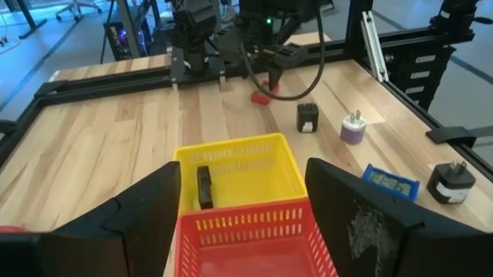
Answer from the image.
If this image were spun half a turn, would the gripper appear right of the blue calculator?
yes

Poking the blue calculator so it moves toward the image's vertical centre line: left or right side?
right

